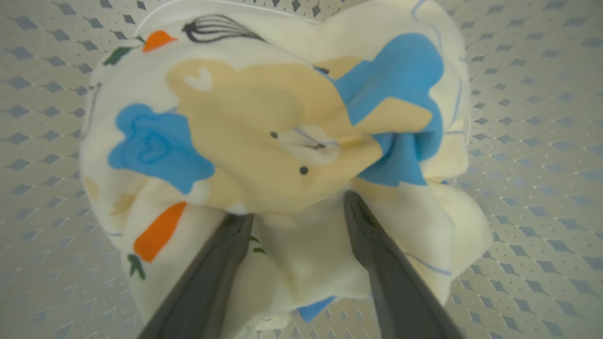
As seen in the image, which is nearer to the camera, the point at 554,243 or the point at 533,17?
the point at 533,17

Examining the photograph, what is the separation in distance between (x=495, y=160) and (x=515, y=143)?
21 millimetres

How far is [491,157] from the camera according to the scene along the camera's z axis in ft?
0.599

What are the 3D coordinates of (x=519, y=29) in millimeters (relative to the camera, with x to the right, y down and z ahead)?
(157, -96, 157)

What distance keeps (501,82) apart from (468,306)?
208 millimetres

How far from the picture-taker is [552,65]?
16.7 cm

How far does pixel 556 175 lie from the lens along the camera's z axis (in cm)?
19.3

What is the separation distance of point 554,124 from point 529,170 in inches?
1.65

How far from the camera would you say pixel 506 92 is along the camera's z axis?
168mm

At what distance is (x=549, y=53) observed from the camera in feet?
0.539

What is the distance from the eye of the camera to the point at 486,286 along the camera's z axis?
0.709 feet

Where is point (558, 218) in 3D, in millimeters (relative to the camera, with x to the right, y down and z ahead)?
(237, 50, 203)

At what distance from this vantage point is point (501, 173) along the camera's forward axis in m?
0.188

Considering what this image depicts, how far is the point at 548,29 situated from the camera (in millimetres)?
159

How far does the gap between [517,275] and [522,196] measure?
0.262 ft
